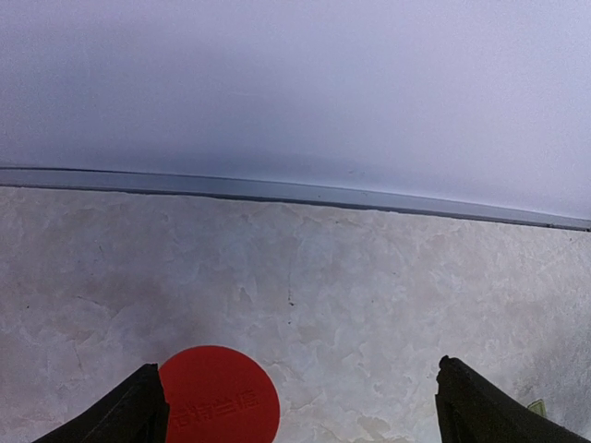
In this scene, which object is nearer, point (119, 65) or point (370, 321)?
point (119, 65)

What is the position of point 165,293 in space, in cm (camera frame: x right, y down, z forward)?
(-9.6, 5.3, 22.4)

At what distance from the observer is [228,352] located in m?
0.118

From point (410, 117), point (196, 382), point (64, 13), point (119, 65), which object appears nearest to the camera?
point (196, 382)

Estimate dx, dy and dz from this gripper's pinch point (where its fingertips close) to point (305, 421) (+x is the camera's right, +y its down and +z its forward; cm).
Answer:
(0.5, 9.0, 10.8)

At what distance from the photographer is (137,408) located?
0.246 feet

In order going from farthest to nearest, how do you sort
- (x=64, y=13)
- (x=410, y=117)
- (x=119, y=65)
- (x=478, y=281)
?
1. (x=478, y=281)
2. (x=410, y=117)
3. (x=119, y=65)
4. (x=64, y=13)

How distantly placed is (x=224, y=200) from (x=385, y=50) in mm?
181

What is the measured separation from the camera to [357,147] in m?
0.299

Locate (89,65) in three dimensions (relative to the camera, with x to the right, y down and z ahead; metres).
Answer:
(-0.152, -0.115, 0.187)

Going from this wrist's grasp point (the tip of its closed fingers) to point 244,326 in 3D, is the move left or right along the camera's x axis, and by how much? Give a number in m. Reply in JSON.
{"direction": "left", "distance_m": 0.039}

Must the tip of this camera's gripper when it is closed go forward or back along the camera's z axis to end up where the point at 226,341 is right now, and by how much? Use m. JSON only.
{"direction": "forward", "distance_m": 0.125}

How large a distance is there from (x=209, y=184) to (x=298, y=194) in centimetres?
8.8

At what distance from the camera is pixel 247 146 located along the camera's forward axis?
0.928 ft

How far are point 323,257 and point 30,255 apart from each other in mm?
250

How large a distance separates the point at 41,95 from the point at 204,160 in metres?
0.163

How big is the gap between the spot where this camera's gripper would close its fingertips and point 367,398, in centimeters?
16.2

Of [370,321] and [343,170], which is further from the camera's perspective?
[343,170]

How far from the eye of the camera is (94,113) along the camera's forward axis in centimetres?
22.5

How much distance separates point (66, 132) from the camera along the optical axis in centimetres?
23.3

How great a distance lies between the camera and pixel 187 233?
0.255m

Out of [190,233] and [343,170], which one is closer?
[190,233]

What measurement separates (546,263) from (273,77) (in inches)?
17.24

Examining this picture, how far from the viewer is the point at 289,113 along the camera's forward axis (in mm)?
257

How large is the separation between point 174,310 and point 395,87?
244 mm

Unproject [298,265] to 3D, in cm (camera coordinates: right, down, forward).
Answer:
(0.2, 3.6, 26.8)

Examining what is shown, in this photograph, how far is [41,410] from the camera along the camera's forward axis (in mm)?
149
